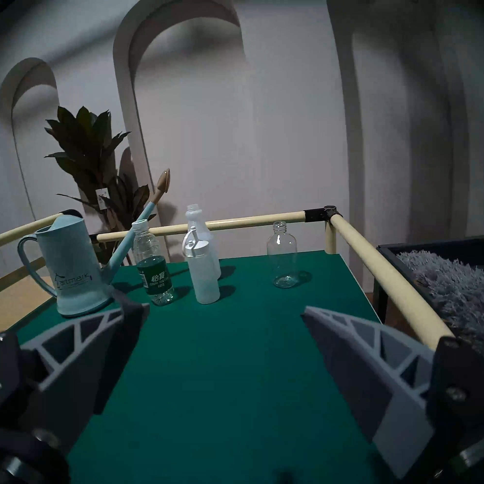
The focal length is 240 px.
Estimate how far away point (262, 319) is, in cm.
41.4
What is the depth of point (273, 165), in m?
1.39
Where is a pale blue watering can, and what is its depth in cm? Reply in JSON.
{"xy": [80, 289], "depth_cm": 50.8}
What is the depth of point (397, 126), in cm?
135.1
